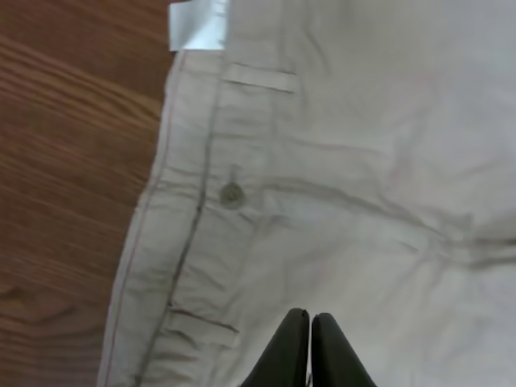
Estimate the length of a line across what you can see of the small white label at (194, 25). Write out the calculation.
Real span ≈ 4.0 cm
Opposite edges: (169, 25), (225, 25)
Span in the image = 225 - 169 = 56 px
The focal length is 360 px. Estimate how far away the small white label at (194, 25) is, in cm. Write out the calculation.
Distance from the camera = focal length * real span / span in the image = 360 * 4.0 / 56 = 25.7 cm
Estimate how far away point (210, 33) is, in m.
0.264
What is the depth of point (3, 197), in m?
0.249
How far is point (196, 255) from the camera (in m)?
0.271
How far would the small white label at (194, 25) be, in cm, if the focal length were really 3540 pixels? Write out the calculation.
Distance from the camera = focal length * real span / span in the image = 3540 * 4.0 / 56 = 252.9 cm
